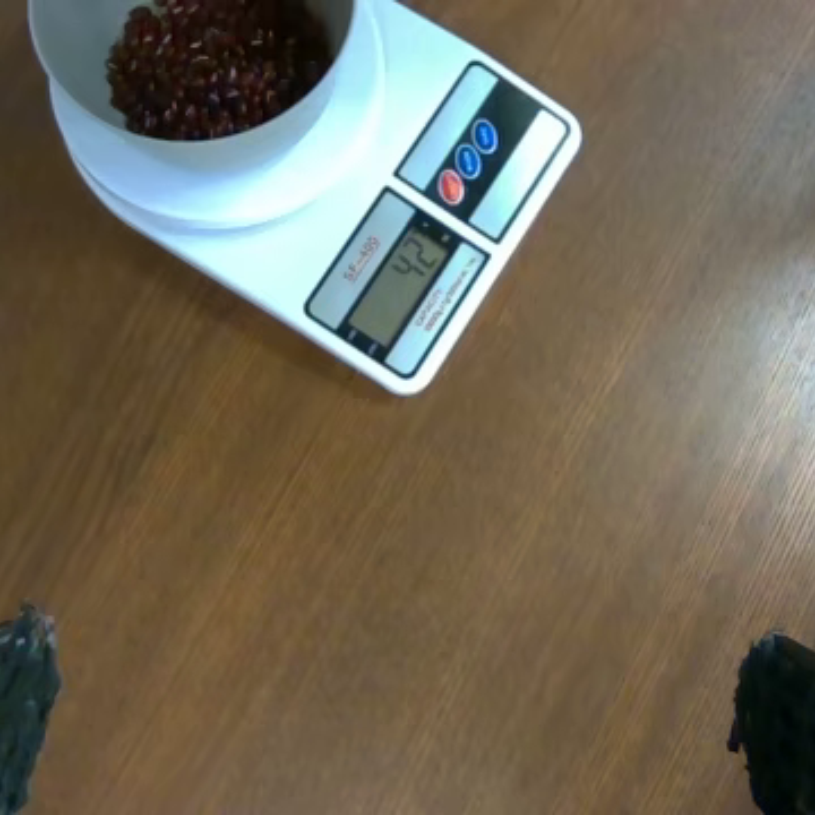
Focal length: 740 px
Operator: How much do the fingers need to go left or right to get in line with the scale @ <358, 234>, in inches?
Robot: left by 0.9 in
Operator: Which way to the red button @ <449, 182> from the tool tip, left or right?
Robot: right
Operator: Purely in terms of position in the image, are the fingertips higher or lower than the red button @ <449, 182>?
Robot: lower
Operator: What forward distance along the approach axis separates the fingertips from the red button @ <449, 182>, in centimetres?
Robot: 26.9 cm
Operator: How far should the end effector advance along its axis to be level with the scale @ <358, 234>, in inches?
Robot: 9.9 in
